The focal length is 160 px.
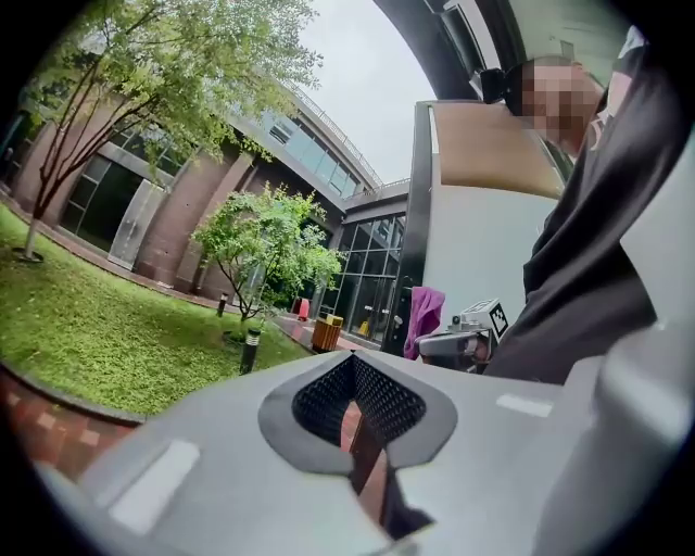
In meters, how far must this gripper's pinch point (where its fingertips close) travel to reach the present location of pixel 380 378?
0.029

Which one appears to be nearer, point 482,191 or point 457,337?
point 457,337

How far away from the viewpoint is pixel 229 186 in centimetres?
408.7

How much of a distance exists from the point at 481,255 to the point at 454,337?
1.234 feet

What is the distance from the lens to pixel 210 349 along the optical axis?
1.588m

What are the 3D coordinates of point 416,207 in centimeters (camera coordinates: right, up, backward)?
(25.2, 25.5, -57.1)

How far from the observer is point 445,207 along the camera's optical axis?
52.7cm

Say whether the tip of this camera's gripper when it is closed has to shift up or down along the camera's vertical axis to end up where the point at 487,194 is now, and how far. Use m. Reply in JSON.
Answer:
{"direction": "up", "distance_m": 0.357}

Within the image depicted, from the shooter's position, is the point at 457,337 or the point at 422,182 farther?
the point at 422,182

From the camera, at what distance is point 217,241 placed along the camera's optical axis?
6.342ft

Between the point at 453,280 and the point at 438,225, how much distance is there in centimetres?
20.3

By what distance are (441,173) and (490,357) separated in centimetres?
68.3

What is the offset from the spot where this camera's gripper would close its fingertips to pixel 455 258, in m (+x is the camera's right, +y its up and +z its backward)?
(0.330, 0.105, -0.361)

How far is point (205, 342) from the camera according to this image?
66.27 inches

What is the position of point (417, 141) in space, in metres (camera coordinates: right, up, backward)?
(0.346, 0.686, -0.667)

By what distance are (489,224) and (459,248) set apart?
151 mm

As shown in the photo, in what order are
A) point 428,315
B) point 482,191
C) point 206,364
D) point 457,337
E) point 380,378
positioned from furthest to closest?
point 206,364
point 482,191
point 428,315
point 457,337
point 380,378

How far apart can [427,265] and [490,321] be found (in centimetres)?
30.9

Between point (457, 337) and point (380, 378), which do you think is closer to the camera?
point (380, 378)

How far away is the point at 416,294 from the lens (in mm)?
428

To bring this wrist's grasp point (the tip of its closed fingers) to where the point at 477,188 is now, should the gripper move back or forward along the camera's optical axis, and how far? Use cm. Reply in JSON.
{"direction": "forward", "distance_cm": 38.6}

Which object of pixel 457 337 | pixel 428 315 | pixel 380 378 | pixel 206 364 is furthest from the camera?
pixel 206 364

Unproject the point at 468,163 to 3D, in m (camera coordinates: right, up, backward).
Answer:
(0.511, 0.482, -0.532)

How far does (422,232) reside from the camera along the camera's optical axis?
535 mm

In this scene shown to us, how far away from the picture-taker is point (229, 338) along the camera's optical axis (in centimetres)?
215.4

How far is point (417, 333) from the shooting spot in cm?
37.0

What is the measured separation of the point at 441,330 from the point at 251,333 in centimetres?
174.2
